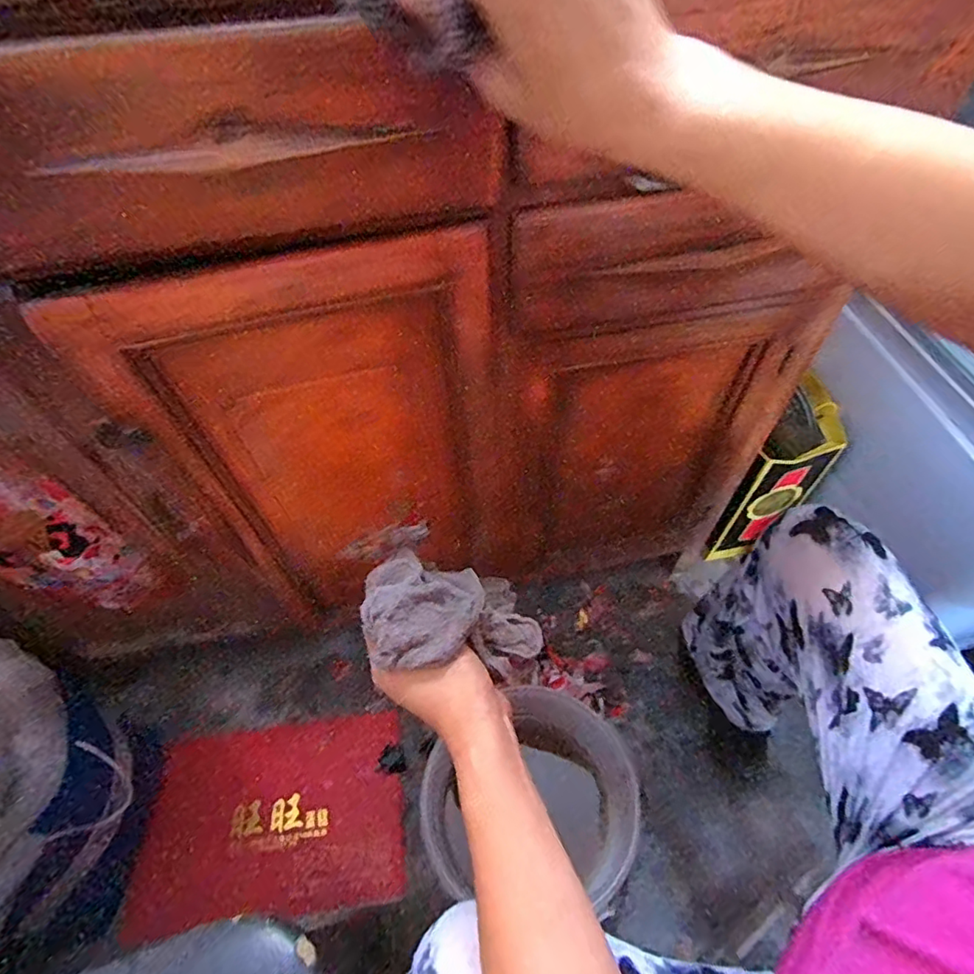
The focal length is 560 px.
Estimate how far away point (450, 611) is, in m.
0.387
